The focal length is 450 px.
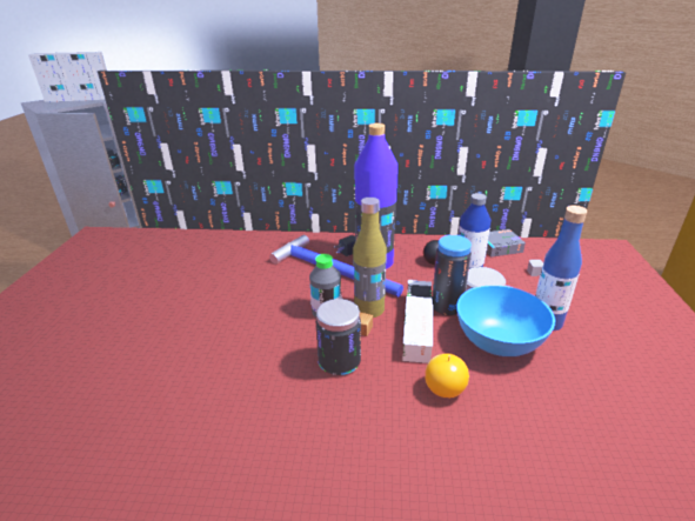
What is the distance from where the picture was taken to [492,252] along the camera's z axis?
1.04m

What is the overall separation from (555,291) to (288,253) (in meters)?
0.57

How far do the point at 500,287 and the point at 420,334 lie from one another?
0.19 meters

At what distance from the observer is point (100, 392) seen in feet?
2.35

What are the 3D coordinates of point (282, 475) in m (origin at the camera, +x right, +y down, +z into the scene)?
(-0.084, 0.281, 0.586)

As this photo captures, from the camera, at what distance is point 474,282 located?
895mm

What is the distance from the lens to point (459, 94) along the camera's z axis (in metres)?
1.22

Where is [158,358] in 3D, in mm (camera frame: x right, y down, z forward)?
(-326, 168, 779)

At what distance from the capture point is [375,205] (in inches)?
29.83

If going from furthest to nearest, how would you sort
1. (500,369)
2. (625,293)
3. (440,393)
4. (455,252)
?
(625,293) > (455,252) > (500,369) > (440,393)

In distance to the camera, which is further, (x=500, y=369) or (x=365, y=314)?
(x=365, y=314)

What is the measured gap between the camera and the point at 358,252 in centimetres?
79.8

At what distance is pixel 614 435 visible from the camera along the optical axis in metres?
0.62

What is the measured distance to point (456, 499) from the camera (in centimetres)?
55.3

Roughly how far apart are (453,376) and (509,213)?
0.87 meters

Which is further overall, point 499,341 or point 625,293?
point 625,293

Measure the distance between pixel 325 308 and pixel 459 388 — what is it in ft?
0.78

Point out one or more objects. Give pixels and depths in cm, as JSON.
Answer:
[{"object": "bowl", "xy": [505, 319], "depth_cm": 83.1}, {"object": "bottle", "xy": [562, 266], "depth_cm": 74.9}, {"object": "jar", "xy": [339, 336], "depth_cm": 68.6}]
